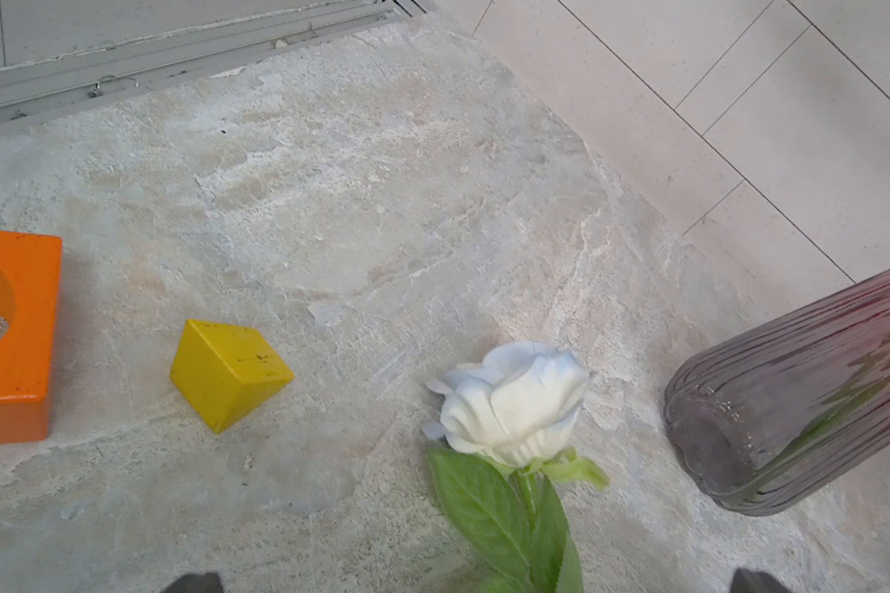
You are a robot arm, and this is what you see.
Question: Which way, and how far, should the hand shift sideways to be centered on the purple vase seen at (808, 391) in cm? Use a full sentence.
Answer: The left-right offset of the purple vase with respect to the end effector is 18 cm to the right.

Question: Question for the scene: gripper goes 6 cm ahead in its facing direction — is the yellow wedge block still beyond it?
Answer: Yes

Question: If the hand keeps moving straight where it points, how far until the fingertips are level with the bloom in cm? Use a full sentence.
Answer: The bloom lies ahead of the gripper tips, along the gripper axis, by 13 cm.

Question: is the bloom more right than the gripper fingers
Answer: Yes

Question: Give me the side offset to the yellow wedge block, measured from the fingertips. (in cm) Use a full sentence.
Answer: Lining my fingers up with the yellow wedge block takes a sideways move of 8 cm to the left.

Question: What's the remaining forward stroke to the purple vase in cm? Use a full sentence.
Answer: Looking down the gripper's axis, the fingertips are behind the purple vase by 18 cm.

